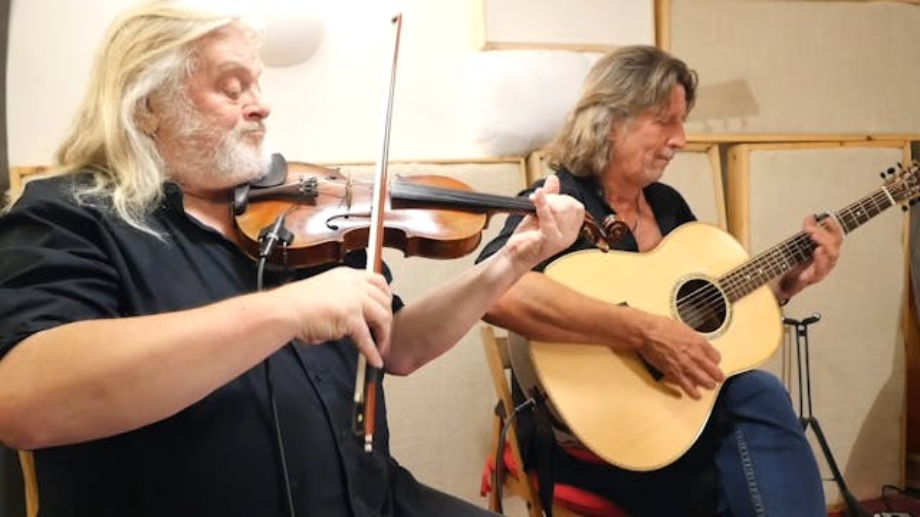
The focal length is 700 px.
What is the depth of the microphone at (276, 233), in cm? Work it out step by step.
Edges: (285, 212), (260, 256)
True span across the line of sight ≈ 7.1 cm
Span in the image = √((285 - 260)² + (256 - 212)²) = 51 px
Depth = focal length · true span / span in the image = 700 · 7.1 / 51 = 97.5 cm
